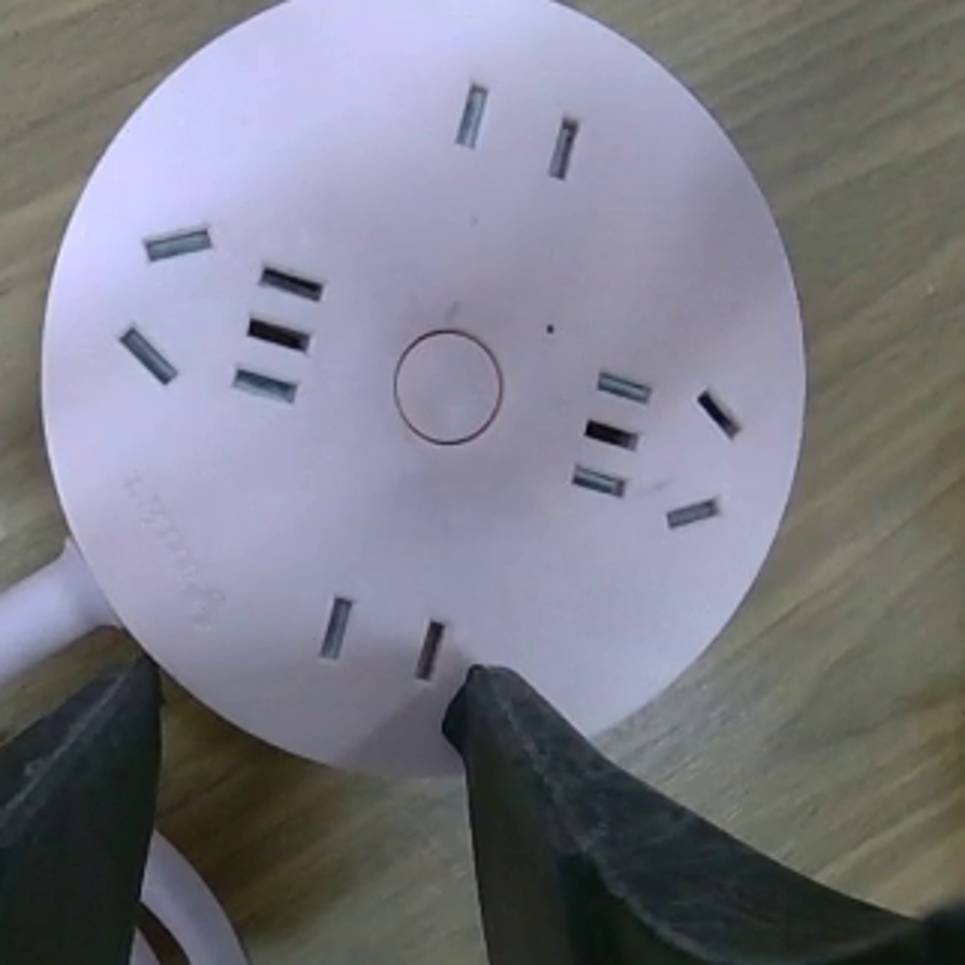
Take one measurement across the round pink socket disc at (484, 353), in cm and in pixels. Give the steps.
Real size ~ 9.8 cm
Edges: (52, 468), (787, 273)
Size in pixels = sqrt((787 - 52)**2 + (468 - 273)**2) = 760 px
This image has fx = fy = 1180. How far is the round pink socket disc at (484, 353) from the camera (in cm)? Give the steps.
Depth = focal length * real size / size in pixels = 1180 * 9.8 / 760 = 15.2 cm
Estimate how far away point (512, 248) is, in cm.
14.7
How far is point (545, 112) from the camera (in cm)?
14.6
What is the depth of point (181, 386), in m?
0.141
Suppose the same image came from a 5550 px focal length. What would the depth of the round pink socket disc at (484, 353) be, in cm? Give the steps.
Depth = focal length * real size / size in pixels = 5550 * 9.8 / 760 = 71.6 cm
